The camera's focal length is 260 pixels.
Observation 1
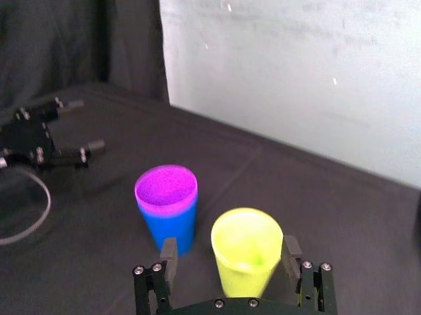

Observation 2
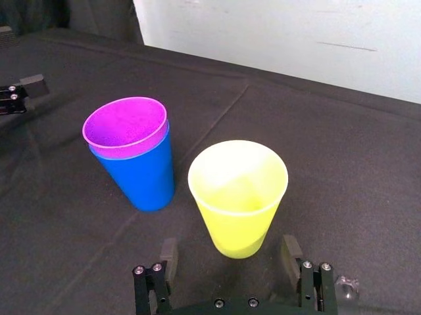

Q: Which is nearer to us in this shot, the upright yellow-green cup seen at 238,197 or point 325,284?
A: Point 325,284
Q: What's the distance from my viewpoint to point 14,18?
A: Approx. 59.6cm
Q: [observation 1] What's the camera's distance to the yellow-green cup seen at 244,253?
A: Approx. 28.3cm
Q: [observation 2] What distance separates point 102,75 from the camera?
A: Approx. 45.4cm
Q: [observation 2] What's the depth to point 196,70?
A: Approx. 44.3cm
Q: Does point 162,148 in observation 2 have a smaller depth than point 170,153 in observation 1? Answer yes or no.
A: Yes
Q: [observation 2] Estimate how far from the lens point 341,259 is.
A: Approx. 20.5cm
